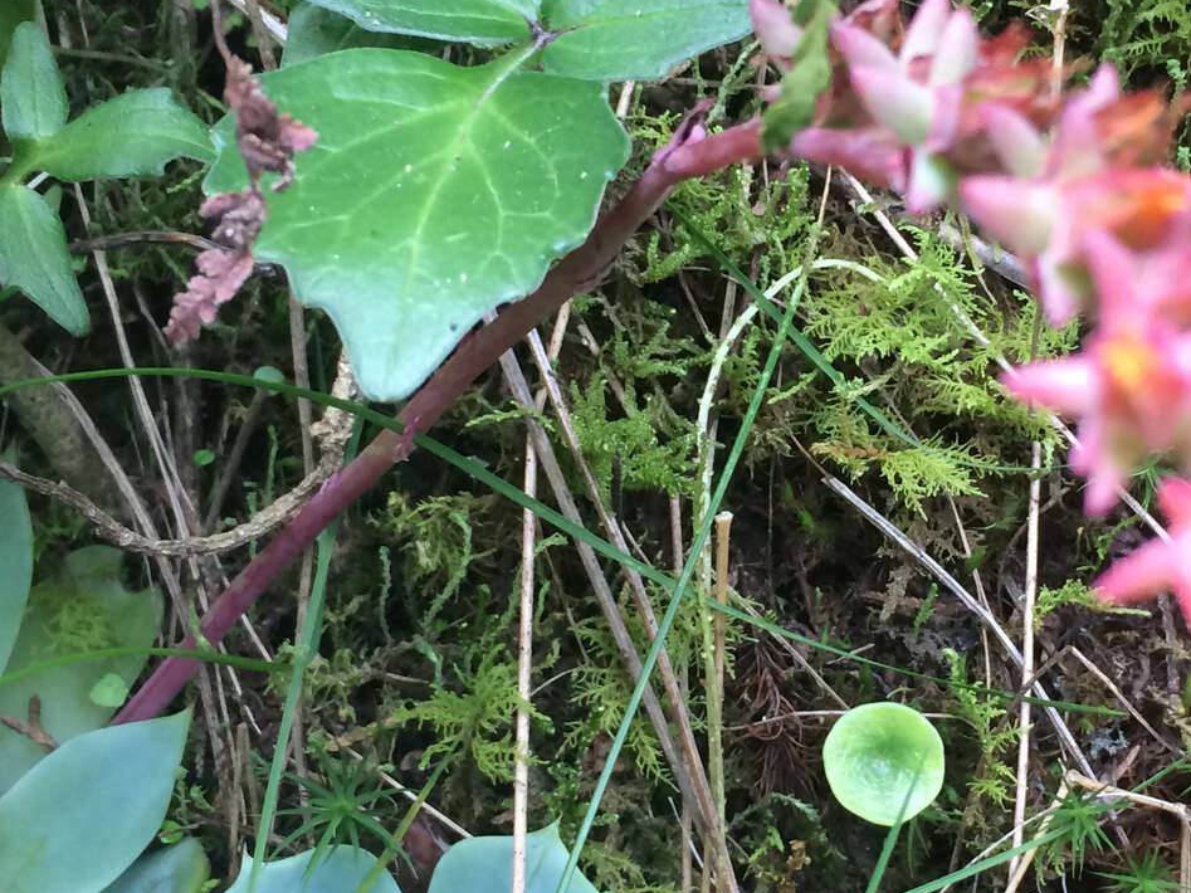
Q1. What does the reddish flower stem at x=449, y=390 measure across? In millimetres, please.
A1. 4 mm

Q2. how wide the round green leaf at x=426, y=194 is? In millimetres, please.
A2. 45 mm

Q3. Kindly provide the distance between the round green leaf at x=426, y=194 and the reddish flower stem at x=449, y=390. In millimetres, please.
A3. 33 mm

